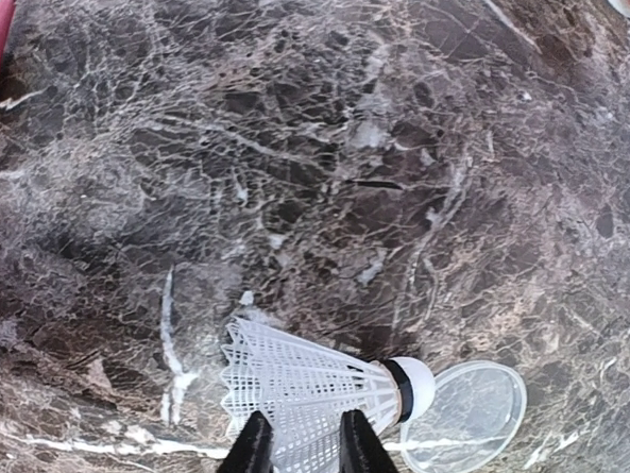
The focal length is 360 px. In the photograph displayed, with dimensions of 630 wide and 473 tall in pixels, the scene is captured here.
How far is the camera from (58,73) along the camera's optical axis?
4.52 inches

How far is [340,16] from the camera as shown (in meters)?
0.124

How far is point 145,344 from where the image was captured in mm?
133

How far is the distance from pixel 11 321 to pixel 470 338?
0.691ft

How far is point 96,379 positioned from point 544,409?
227mm

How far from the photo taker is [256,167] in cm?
12.8

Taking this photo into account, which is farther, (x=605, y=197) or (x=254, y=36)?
(x=605, y=197)

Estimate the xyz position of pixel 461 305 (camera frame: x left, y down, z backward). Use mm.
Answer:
(-62, 29, -143)

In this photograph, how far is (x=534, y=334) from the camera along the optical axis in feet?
0.491

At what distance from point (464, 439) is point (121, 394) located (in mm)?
165

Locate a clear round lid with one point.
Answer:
(475, 416)

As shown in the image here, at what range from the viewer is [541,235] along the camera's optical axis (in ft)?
0.470

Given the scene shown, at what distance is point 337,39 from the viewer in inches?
4.92

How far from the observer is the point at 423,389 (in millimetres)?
126

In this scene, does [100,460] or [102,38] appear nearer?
[102,38]

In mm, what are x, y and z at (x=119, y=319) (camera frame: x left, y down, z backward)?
(79, 33, -130)

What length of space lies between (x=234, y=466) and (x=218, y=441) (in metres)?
0.093
